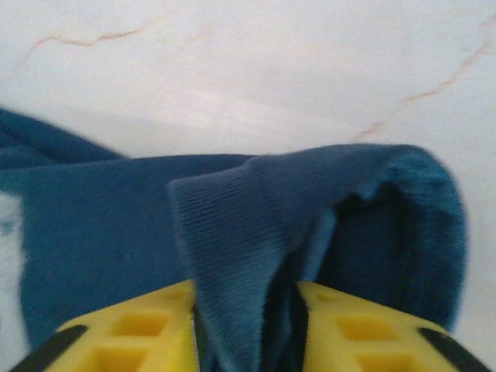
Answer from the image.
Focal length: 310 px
Question: pointing at the navy cloth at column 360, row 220: required horizontal and vertical move
Roughly is fine.
Answer: Right 4 cm / up 1 cm

